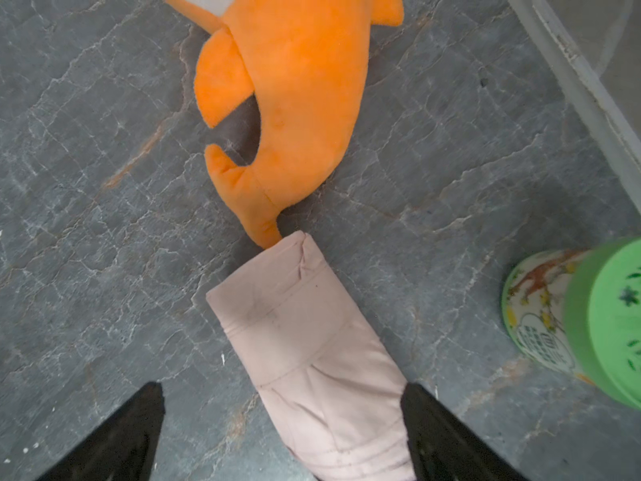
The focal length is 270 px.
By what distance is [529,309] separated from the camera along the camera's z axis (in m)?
0.152

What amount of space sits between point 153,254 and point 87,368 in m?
0.079

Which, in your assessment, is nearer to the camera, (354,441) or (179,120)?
(354,441)

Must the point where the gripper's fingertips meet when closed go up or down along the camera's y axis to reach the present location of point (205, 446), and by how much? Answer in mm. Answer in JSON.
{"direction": "down", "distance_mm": 65}

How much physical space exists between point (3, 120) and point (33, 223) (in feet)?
0.256

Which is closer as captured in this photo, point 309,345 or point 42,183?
point 309,345

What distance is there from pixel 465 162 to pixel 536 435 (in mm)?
152

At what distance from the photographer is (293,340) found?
0.398 feet

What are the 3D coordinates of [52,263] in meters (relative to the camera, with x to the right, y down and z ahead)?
(-0.181, 0.014, 0.159)

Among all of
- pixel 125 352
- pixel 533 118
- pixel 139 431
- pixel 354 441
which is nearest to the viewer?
pixel 139 431

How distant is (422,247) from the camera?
6.92 inches

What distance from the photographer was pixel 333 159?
146mm

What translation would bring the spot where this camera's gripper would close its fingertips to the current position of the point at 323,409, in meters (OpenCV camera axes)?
(0.008, 0.019, 0.027)

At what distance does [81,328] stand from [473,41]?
1.022 feet

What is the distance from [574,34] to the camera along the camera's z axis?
24.4 cm

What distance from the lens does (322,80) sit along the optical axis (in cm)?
13.3

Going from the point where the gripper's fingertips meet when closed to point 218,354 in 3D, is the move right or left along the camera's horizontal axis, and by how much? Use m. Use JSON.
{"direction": "left", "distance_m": 0.057}

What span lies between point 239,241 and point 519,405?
18.7cm

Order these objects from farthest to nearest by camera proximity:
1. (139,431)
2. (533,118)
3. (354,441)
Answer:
(533,118)
(354,441)
(139,431)

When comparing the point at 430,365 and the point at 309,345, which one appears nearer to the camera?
the point at 309,345

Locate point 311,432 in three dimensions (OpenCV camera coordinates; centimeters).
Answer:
(-0.5, 8.1, 12.2)

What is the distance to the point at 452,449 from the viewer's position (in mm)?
79

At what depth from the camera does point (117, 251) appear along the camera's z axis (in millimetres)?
163

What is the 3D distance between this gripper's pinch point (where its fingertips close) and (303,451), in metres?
0.048

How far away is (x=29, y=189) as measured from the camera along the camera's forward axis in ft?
0.535

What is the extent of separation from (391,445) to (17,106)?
1.020 feet

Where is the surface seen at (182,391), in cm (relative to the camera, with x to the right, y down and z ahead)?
(-8.6, 8.7, 15.7)
